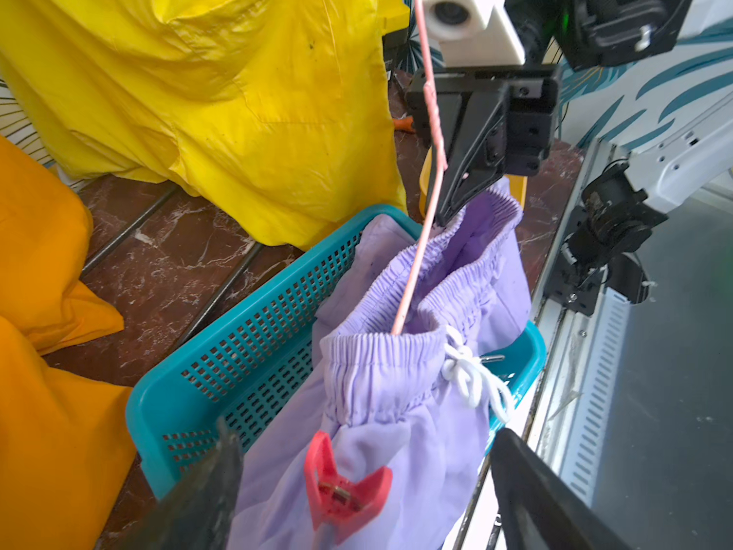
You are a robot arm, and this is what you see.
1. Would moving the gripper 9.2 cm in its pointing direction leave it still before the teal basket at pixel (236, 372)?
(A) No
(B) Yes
B
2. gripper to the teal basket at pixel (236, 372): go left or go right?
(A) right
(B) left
B
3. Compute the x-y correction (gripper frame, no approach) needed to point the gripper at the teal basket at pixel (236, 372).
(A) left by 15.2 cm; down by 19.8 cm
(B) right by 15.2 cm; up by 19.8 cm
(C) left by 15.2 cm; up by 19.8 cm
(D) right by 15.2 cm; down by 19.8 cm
A
